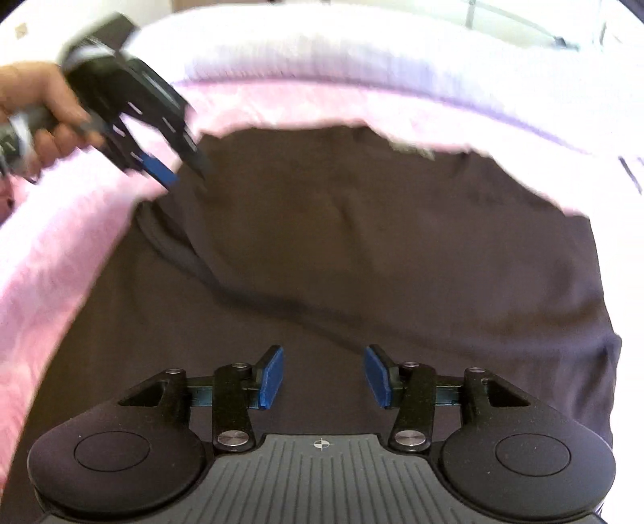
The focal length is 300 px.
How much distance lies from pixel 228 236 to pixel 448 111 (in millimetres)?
415

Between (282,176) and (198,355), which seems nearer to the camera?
(198,355)

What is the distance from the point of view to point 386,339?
18.7cm

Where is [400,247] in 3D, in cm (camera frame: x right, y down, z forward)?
(5.8, -2.6, 22.7)

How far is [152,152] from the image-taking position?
0.347 m

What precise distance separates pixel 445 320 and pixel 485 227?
0.126 meters

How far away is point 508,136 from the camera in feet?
1.245

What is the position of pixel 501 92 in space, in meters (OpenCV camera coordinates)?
(0.315, -0.337, 0.391)

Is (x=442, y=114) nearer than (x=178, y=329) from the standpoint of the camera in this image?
No

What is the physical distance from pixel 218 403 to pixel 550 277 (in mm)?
290

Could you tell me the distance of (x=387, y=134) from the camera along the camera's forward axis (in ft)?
1.174

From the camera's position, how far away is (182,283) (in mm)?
209

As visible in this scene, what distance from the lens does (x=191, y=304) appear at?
0.655 ft

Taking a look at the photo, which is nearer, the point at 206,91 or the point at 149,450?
the point at 149,450

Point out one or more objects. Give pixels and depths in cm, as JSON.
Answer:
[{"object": "ribbed grey housing", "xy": [322, 484], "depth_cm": 4.5}]

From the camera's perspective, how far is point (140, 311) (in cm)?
19.4

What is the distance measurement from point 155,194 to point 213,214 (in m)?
0.107

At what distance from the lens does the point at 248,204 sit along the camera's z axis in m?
0.250
